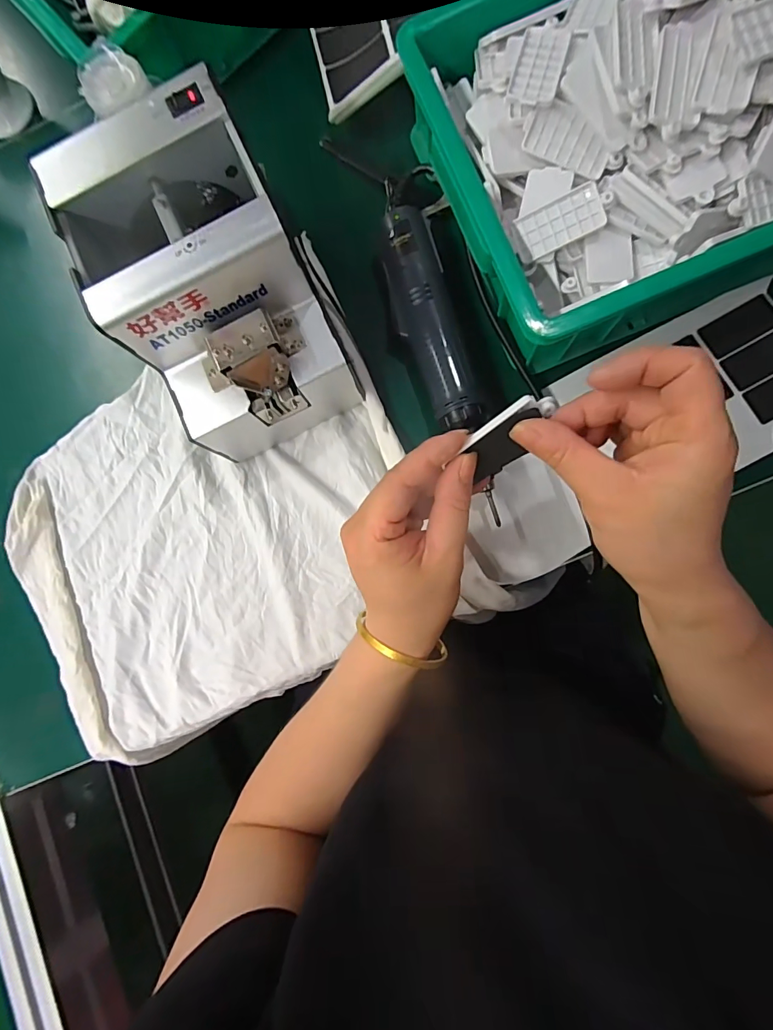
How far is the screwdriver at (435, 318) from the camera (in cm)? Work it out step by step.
Opposite edges: (387, 184), (464, 429)
Physical size parallel to the image plane: about 21.0 cm
Size in pixels = sqrt((464 - 387)^2 + (429 - 184)^2) = 257 px
Focal length: about 440 px
Distance = focal length * physical size / size in pixels = 440 * 21.0 / 257 = 36.0 cm
